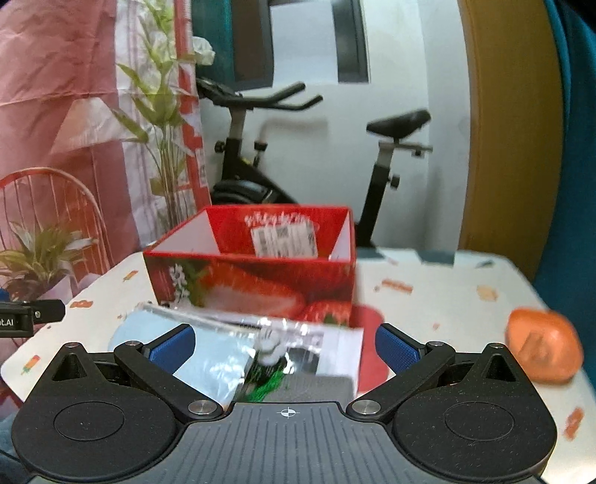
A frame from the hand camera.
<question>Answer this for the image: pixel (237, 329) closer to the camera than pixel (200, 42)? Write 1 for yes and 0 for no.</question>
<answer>1</answer>
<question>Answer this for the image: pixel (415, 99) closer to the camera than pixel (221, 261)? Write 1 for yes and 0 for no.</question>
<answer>0</answer>
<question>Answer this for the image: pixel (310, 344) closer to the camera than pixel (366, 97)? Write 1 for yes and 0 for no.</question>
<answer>1</answer>
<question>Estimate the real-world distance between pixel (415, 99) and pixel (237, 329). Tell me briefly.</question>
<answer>My estimate is 124.5 cm.</answer>
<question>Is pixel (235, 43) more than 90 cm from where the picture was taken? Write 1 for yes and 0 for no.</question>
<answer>1</answer>
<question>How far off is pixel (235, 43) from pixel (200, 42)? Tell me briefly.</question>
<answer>Roughly 21.1 cm in a straight line.</answer>
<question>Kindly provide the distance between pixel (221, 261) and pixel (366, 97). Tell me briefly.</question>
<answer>Straight line: 111.6 cm.</answer>
